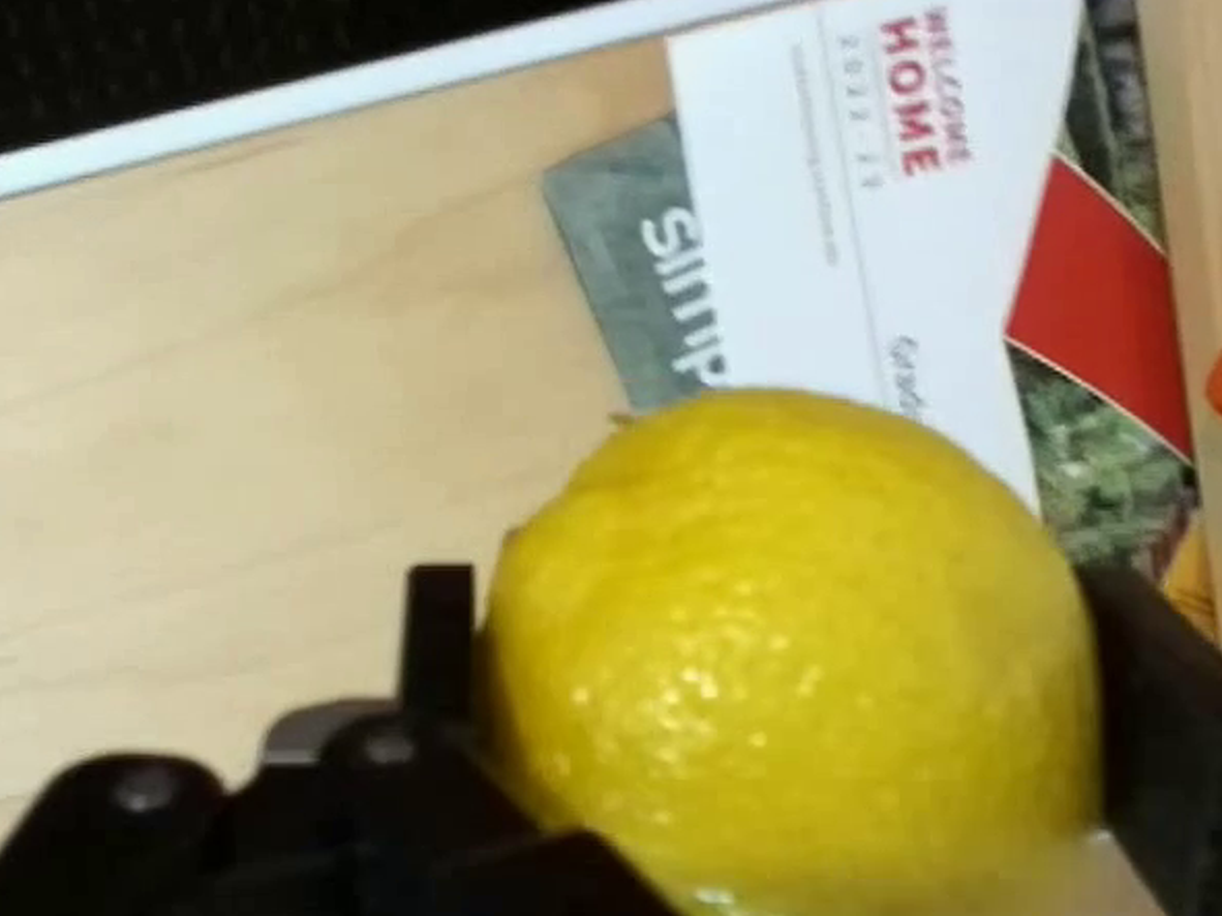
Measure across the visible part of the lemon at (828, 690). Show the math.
Physical span ≈ 6.0 cm
Endpoints: (567, 484), (1059, 872)
Apparent span = √((1059 − 567)² + (872 − 484)²) = 627 px
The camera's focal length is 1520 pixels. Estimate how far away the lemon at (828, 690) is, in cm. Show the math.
Depth = focal length × physical span / apparent span = 1520 × 6.0 / 627 = 14.5 cm
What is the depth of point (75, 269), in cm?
33.7
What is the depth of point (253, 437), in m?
0.35
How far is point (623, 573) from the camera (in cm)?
14.4
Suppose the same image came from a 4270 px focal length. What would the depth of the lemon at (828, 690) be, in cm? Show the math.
Depth = focal length × physical span / apparent span = 4270 × 6.0 / 627 = 40.9 cm
